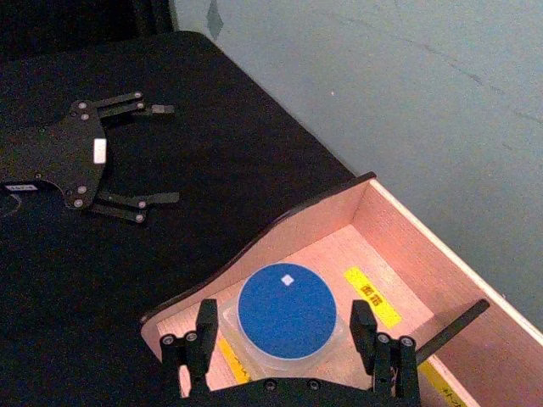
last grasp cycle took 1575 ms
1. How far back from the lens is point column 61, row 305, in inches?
12.1 inches
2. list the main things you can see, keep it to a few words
grippers, lidded container, open box, yellow labels, wall
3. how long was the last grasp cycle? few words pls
1575 ms
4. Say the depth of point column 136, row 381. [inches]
10.7 inches
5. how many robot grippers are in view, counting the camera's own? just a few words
two
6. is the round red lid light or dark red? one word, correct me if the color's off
Blue
